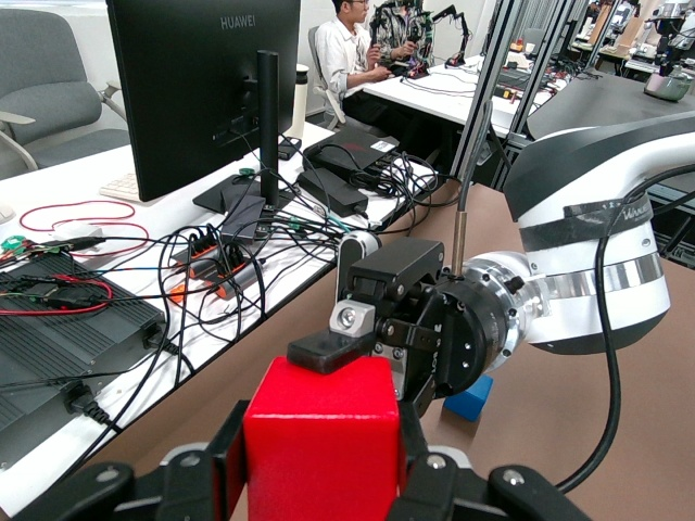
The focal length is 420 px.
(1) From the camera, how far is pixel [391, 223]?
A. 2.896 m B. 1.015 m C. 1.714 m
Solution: B
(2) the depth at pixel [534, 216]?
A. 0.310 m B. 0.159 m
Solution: A
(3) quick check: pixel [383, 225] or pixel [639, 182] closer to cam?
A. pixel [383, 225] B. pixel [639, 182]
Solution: B
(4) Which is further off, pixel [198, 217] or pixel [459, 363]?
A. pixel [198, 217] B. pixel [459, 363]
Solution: A
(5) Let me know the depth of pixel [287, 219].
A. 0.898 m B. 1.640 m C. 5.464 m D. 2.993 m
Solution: A
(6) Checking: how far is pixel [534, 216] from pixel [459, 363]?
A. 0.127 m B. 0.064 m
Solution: A
